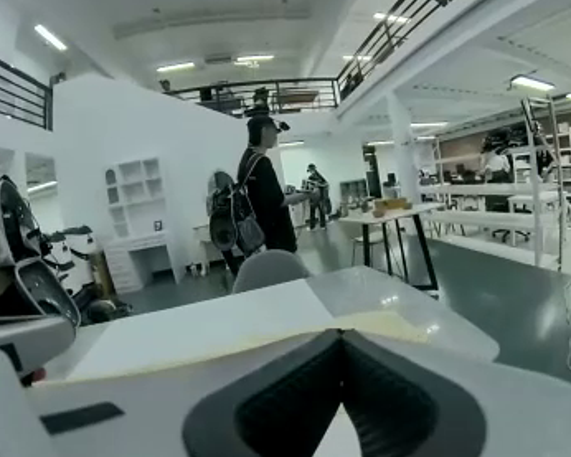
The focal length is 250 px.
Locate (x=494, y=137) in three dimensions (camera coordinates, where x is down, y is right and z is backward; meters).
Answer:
(-0.927, 2.106, -1.900)

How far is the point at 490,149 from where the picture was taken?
1900 millimetres

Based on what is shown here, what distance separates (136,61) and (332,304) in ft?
31.970

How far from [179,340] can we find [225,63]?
9.097 meters

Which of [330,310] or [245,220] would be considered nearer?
[330,310]

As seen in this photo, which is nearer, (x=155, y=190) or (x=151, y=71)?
(x=155, y=190)

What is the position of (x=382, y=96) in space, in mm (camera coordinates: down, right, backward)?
(-2194, 1528, -3586)

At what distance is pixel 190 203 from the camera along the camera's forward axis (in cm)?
406.0

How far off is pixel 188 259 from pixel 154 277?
2.346ft

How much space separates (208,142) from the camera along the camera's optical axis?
4.036 meters

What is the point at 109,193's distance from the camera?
3786 millimetres

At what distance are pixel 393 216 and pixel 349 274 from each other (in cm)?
106.9

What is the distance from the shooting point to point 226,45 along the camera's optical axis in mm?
6756

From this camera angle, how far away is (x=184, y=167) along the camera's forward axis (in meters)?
3.992

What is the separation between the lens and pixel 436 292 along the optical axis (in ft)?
6.183

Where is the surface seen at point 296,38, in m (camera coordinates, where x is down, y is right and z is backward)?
(-5.902, 0.092, -6.662)

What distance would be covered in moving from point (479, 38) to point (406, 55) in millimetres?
1084

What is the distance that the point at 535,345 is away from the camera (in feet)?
3.042

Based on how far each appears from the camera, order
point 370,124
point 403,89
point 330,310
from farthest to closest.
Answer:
point 370,124 > point 403,89 > point 330,310

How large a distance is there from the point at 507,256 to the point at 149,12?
881.7 centimetres

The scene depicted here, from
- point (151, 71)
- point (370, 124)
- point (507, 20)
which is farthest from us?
point (151, 71)

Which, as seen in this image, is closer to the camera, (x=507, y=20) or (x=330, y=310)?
(x=330, y=310)

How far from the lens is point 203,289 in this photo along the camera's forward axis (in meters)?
3.239
